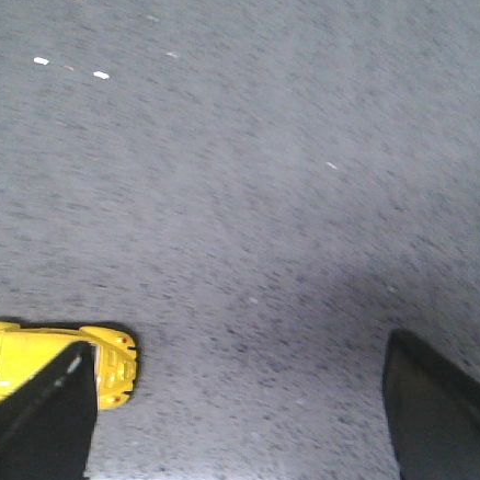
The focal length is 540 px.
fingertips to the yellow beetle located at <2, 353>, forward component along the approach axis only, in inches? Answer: Something like 6.4 inches.
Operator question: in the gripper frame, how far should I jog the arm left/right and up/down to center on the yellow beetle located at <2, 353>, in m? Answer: Move 0.135 metres to the left and 0.101 metres down.
